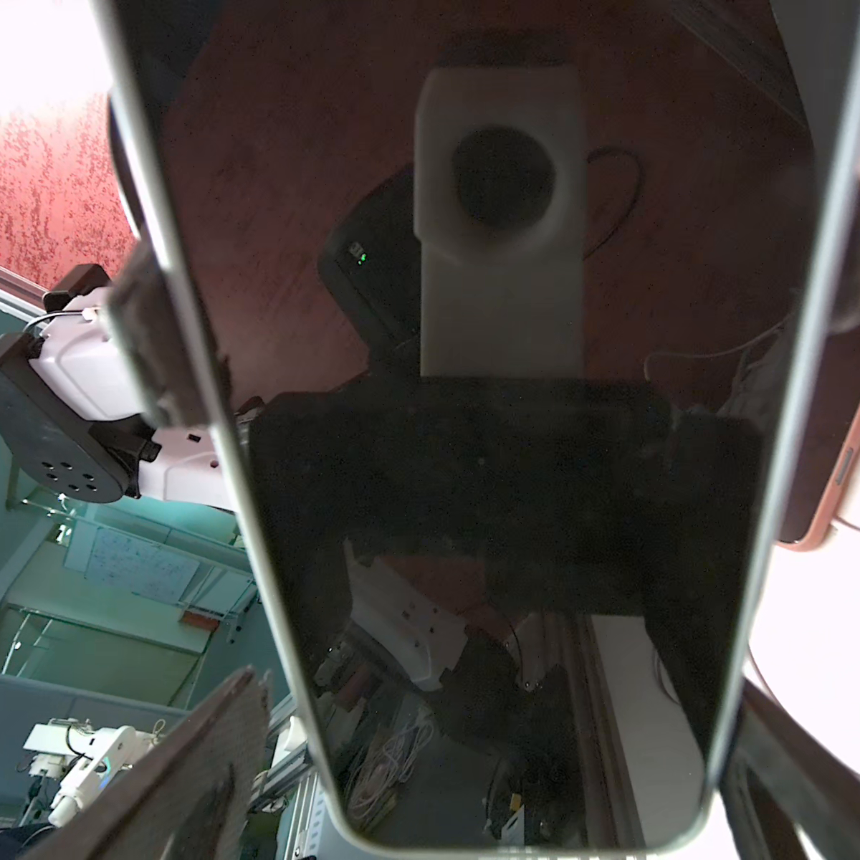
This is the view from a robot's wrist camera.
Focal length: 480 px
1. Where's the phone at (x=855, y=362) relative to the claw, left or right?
Right
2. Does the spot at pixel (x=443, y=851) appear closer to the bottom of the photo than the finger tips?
Yes
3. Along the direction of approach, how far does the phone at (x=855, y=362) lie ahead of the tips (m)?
0.211 meters
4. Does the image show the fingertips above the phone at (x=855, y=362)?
No
